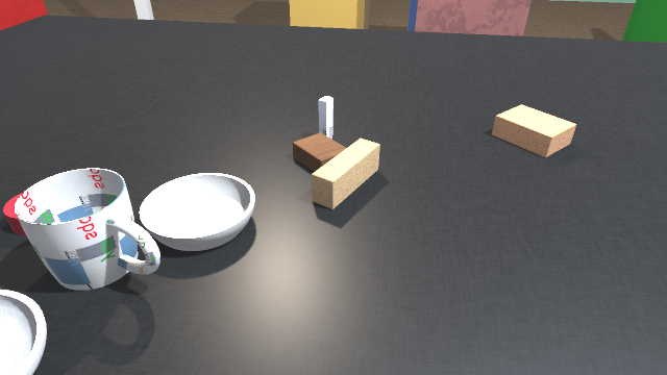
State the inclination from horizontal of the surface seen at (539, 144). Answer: 90°
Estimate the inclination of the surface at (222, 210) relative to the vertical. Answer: 90°
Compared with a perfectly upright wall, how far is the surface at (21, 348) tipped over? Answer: 58°
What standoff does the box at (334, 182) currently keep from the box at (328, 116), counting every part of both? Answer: 2.4 inches
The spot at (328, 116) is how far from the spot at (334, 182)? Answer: 5.5 inches
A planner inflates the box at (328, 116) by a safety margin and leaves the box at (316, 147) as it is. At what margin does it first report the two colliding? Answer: 0.5 inches
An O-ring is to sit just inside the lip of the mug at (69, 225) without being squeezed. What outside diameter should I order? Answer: 2.8 inches
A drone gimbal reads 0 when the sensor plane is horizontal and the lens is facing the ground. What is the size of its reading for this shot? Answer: 56°
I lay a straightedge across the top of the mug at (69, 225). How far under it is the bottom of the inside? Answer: 2.6 inches
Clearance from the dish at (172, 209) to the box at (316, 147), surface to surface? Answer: 3.3 inches
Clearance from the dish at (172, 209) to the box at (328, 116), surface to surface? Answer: 5.6 inches
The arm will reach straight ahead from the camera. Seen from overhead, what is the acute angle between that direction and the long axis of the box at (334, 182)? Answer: 34°
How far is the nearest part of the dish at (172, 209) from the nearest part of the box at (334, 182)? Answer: 2.2 inches
